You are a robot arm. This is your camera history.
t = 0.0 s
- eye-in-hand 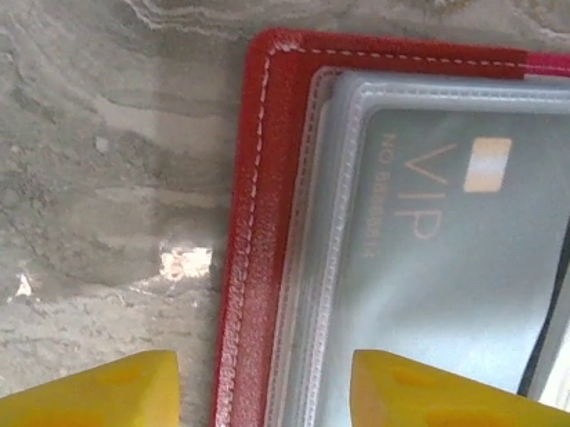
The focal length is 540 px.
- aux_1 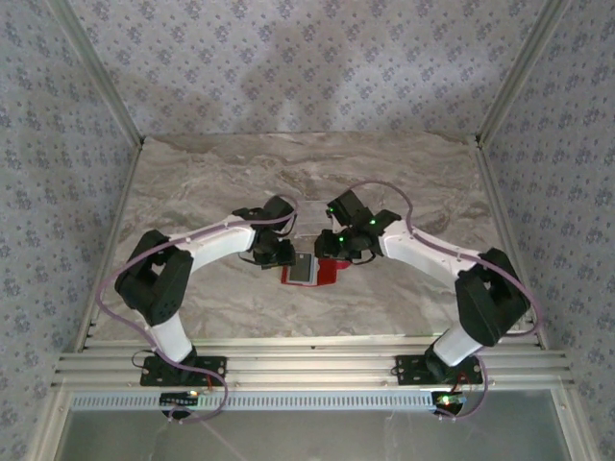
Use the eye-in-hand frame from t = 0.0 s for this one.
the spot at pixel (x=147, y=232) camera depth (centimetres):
11
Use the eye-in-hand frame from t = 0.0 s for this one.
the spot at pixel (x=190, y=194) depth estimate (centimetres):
10
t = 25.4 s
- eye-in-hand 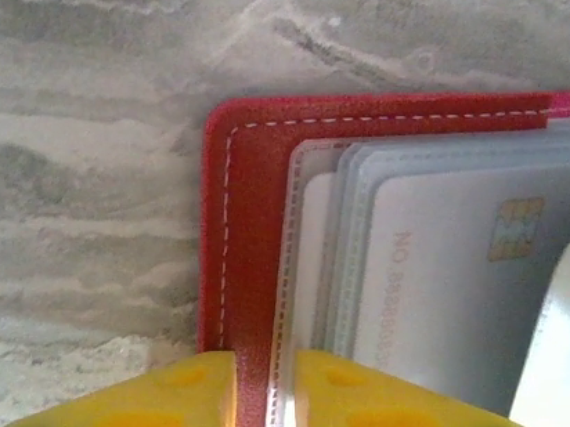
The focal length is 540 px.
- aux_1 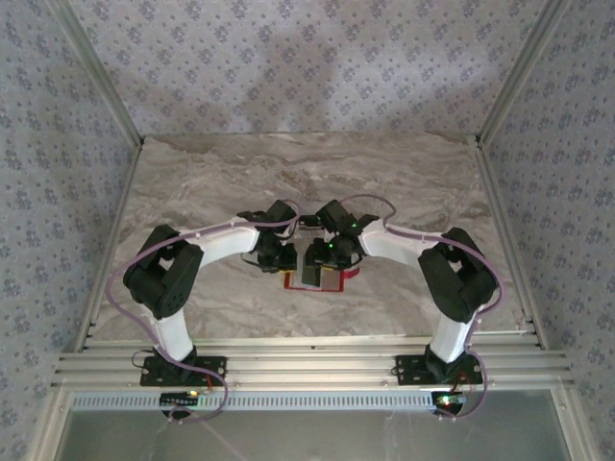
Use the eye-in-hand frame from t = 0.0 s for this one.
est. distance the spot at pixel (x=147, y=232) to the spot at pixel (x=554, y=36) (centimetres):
9
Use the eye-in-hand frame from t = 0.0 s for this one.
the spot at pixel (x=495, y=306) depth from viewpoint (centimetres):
12
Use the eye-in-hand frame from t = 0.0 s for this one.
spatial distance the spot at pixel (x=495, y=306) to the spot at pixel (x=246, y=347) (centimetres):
5
